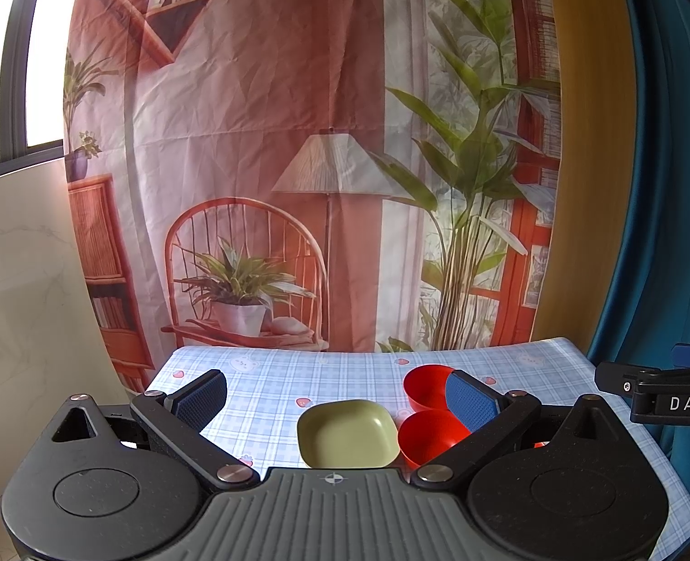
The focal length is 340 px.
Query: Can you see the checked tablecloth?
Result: yes
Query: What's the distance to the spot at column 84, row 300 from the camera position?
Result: 864 mm
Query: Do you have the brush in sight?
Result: no
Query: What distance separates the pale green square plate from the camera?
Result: 510 mm
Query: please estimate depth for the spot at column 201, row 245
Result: 759 mm
